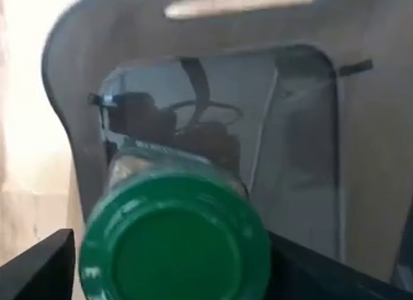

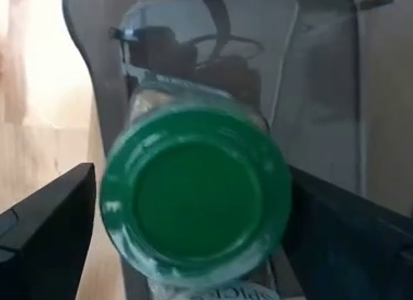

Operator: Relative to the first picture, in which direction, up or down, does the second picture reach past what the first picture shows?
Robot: down
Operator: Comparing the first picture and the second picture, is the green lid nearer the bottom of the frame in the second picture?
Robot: no
